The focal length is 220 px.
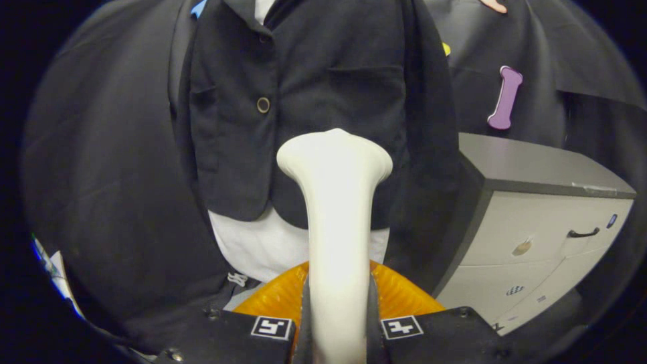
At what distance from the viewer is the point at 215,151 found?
1.008 feet

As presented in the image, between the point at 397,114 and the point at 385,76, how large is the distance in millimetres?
59

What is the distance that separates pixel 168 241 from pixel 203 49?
2.478 ft

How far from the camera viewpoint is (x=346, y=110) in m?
0.248

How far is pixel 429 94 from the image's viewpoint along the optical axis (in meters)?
0.236

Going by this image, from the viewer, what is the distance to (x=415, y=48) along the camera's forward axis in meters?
0.223

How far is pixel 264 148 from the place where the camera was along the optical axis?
0.914 feet

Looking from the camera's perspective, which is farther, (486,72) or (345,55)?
(486,72)

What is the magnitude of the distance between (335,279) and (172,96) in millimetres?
920

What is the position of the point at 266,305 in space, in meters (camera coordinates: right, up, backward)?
(-0.029, -0.069, -0.085)

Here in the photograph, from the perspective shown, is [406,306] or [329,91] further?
[329,91]

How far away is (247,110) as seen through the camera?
0.896 ft

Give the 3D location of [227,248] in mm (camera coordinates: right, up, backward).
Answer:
(-189, -148, -370)

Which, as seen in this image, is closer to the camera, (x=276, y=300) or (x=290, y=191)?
(x=276, y=300)

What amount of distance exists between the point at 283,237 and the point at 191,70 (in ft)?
1.195

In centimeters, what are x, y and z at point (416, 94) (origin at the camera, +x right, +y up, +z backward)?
(12.5, 13.7, -25.2)

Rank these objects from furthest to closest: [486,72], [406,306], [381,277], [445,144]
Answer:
[486,72]
[445,144]
[381,277]
[406,306]

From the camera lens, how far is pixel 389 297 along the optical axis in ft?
0.299

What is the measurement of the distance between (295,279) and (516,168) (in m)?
0.313

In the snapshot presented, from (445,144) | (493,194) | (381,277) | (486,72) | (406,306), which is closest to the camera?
(406,306)

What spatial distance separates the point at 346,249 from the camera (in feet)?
0.368

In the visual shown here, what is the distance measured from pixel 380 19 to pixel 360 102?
149 mm

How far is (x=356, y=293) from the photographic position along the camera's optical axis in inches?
3.80
